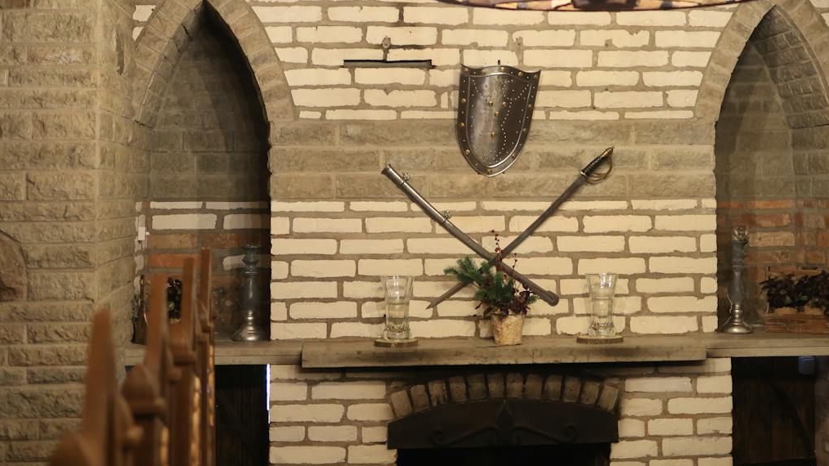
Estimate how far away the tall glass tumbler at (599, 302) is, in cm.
519.9
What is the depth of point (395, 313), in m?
5.129
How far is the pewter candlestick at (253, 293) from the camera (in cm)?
530.5
